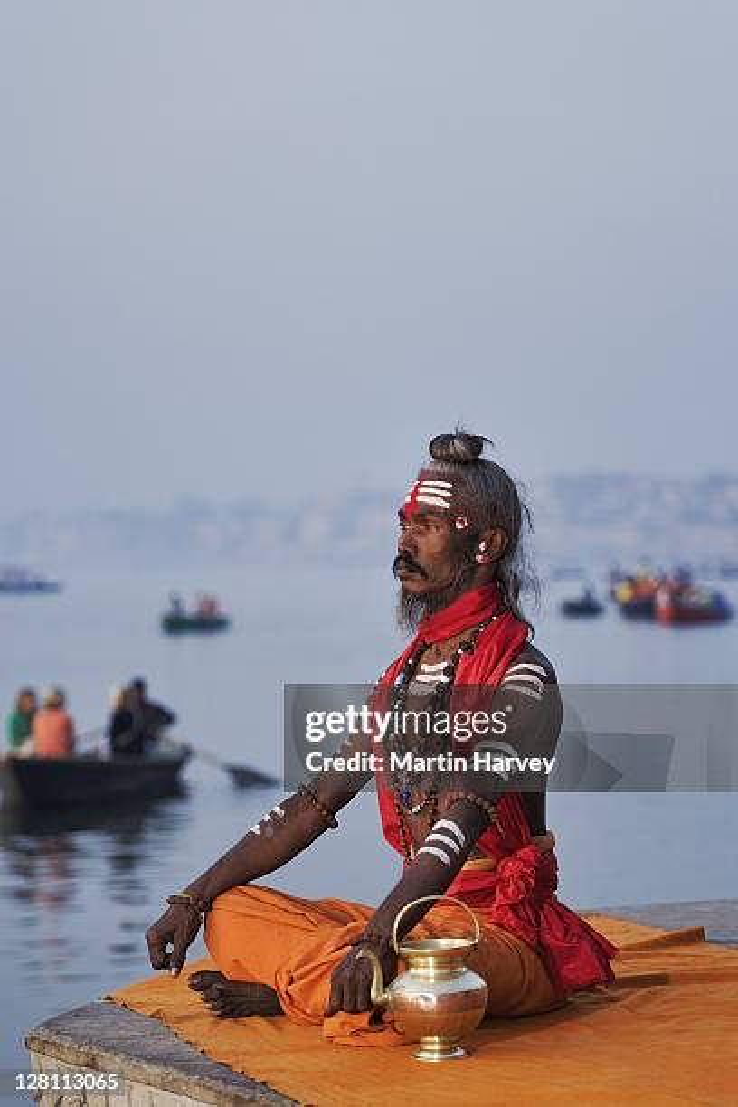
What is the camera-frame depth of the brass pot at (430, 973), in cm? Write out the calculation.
Edges: (428, 896), (428, 1061)
Actual size across the view ~ 30.7 cm
Size in pixels = 1061 - 896 = 165 px
Focal length ~ 2500 px
Depth = focal length * actual size / size in pixels = 2500 * 30.7 / 165 = 465.2 cm
